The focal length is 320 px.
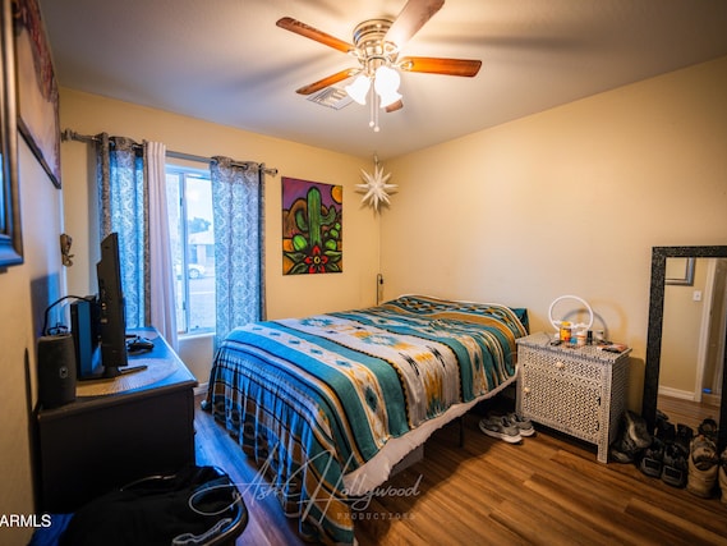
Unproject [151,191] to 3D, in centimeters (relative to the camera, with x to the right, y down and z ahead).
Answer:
(-174, -67, 264)

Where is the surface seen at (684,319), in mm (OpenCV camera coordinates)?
(2111, 303, 2062)

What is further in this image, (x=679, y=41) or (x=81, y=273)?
(x=81, y=273)

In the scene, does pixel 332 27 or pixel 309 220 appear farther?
pixel 309 220

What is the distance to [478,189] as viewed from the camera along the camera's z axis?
126 inches

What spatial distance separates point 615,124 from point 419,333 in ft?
7.04

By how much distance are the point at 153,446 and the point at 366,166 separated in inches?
147

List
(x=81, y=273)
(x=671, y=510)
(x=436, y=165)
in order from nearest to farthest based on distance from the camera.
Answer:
1. (x=671, y=510)
2. (x=81, y=273)
3. (x=436, y=165)

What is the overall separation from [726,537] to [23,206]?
3.22 meters

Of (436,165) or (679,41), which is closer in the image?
(679,41)

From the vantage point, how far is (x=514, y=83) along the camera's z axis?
228 centimetres

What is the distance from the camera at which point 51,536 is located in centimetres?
87

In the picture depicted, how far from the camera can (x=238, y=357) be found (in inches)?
86.3

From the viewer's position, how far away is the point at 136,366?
1.46 m

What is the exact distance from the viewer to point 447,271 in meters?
3.53

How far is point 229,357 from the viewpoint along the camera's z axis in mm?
2300

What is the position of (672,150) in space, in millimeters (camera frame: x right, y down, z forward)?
(2111, -836, 2140)

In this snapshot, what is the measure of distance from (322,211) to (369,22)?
2.26 metres

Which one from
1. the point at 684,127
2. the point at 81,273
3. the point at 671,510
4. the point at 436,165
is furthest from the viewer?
the point at 436,165

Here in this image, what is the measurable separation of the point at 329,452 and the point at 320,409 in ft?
0.59

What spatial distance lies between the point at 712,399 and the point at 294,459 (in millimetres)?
2526

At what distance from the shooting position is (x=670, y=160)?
7.07 ft

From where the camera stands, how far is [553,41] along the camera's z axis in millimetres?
1819
